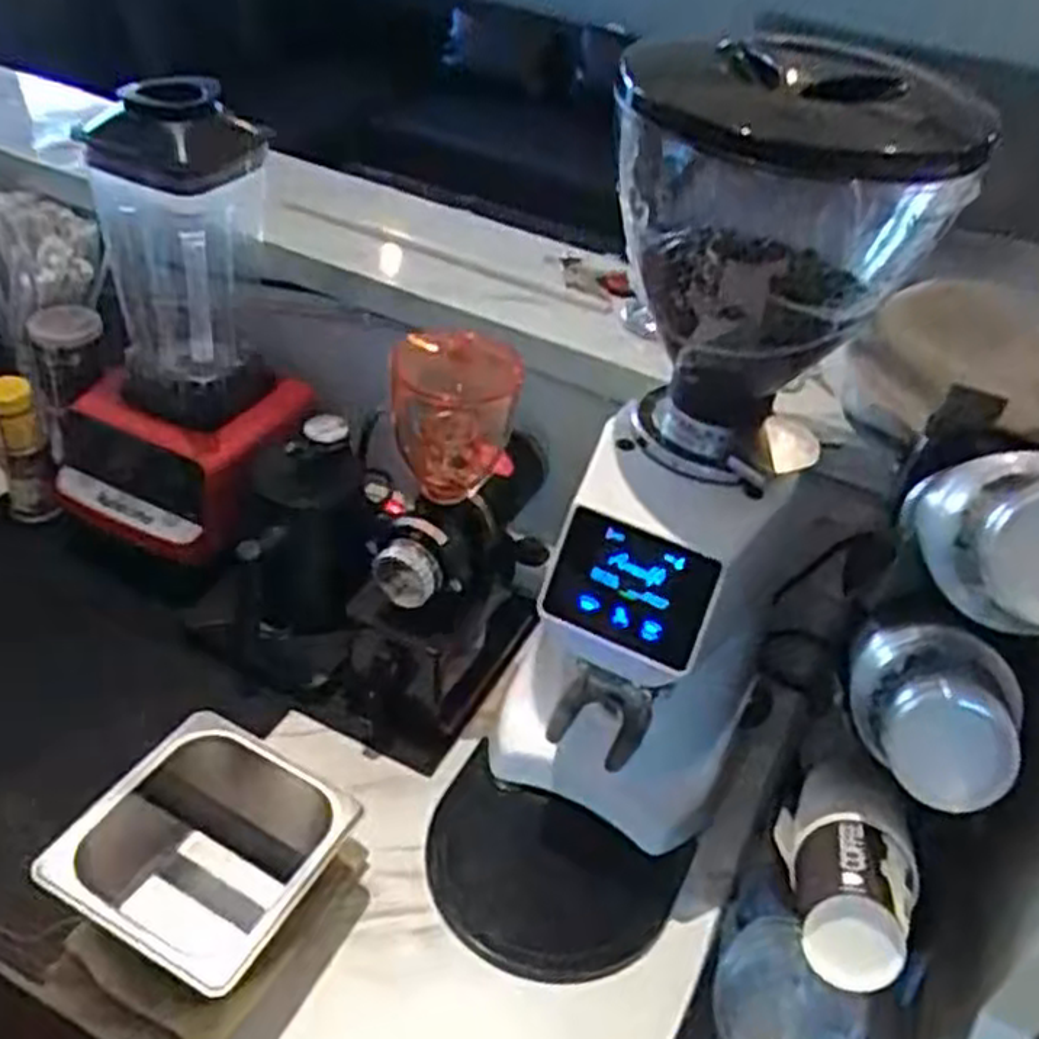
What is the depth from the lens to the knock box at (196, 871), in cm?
73.2
